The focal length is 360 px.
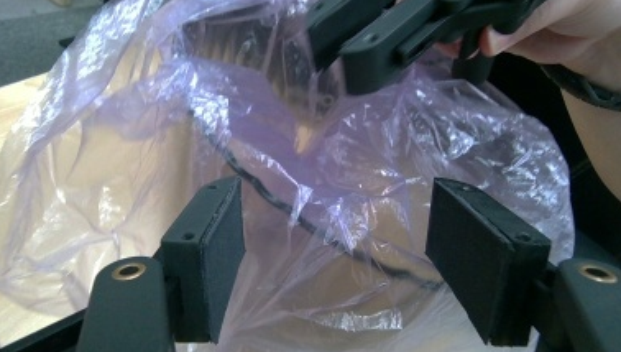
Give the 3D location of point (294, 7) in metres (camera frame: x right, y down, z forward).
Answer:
(-0.010, -0.107, 0.229)

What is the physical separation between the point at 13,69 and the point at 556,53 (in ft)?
5.433

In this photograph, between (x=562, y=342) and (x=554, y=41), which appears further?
(x=554, y=41)

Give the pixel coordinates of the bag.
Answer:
(303, 191)

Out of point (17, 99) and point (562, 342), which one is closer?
point (562, 342)

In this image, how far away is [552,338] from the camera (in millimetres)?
53

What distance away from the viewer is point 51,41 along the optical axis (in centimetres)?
145.5

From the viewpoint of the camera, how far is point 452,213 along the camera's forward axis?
0.076m

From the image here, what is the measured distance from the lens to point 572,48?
21.3 cm

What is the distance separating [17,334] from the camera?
0.837 ft

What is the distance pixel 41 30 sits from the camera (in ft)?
4.855

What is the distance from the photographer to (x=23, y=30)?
56.66 inches

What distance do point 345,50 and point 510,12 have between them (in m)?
0.064

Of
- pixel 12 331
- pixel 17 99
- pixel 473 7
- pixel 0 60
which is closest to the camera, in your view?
pixel 473 7

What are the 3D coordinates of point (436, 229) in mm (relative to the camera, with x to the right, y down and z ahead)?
(29, 12, 83)

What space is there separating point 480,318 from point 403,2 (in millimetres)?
109

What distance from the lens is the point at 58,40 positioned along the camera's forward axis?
58.28 inches

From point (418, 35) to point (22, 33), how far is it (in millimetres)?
1847
